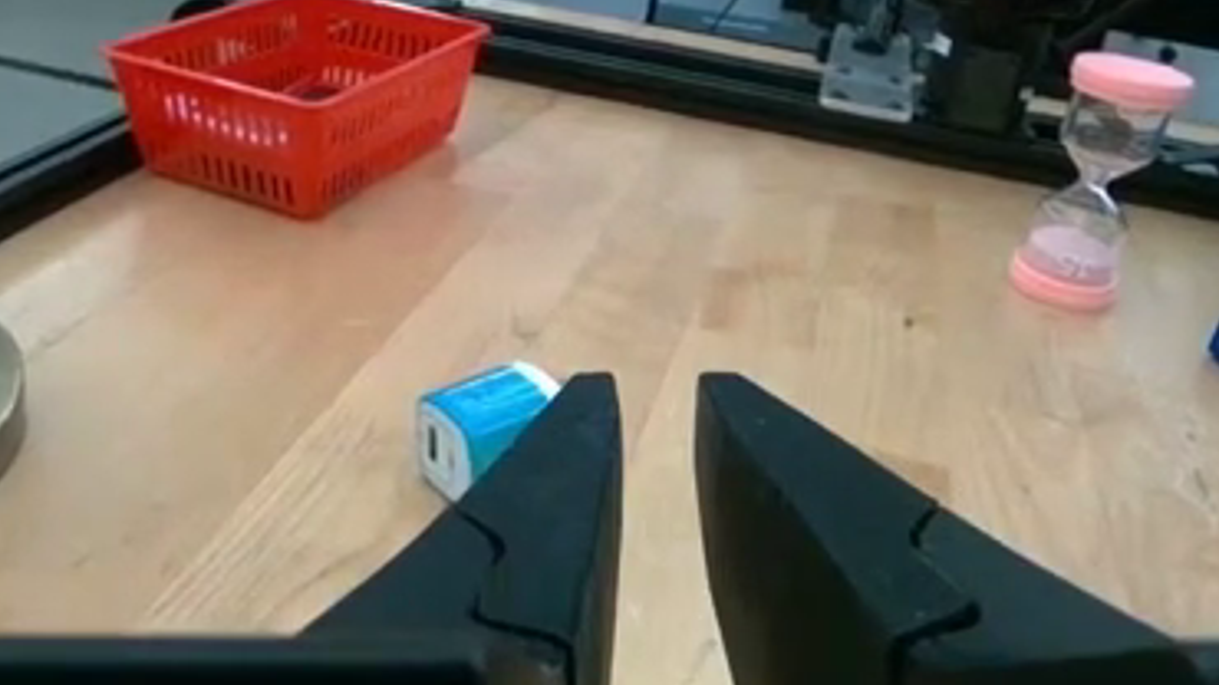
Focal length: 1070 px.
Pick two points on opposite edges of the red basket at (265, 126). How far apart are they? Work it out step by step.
Physical size: about 15.5 cm
Opposite edges: (107, 50), (446, 134)
Size in pixels = sqrt((446 - 107)^2 + (134 - 50)^2) = 349 px
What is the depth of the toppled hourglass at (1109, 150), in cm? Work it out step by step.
Physical size: about 10.0 cm
Opposite edges: (1063, 304), (1136, 61)
Size in pixels = sqrt((1136 - 1063)^2 + (304 - 61)^2) = 254 px
Depth = focal length * physical size / size in pixels = 1070 * 10.0 / 254 = 42.1 cm
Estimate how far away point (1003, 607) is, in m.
0.060
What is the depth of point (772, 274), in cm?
43.9
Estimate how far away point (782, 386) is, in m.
0.363
